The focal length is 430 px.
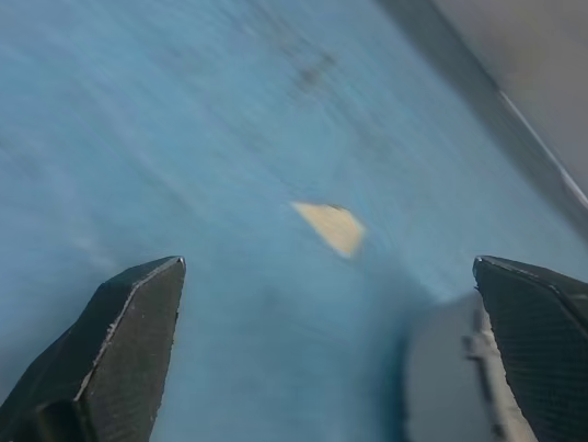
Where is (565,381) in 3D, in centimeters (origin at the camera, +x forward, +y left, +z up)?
(7.2, -4.5, -2.7)

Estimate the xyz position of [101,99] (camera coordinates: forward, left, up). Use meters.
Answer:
(0.133, 0.060, 0.038)

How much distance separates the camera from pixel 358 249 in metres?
0.181

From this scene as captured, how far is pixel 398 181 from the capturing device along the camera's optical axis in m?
0.240

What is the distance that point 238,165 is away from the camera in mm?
159

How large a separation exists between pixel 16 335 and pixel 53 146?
5.2 centimetres

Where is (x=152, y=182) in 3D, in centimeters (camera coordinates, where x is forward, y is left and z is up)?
(12.9, 4.2, 1.1)

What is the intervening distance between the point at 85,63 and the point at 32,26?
18 mm

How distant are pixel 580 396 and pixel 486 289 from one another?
35 mm

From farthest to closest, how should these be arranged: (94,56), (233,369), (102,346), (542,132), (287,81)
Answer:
1. (542,132)
2. (287,81)
3. (94,56)
4. (233,369)
5. (102,346)

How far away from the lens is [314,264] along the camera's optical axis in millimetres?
158

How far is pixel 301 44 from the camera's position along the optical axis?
25.1 centimetres

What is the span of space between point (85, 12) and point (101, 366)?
13.6cm

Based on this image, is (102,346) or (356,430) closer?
(102,346)

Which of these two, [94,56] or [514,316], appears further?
[94,56]

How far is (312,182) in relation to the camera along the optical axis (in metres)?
0.188

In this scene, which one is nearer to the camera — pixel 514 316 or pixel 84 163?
pixel 514 316

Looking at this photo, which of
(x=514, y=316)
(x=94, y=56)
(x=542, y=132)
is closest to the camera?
(x=514, y=316)

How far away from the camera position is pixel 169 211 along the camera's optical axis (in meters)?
0.128

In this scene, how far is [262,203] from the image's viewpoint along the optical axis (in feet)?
0.514

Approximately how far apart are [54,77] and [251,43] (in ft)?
0.362

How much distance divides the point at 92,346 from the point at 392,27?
1.308ft

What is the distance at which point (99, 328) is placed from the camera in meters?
0.066
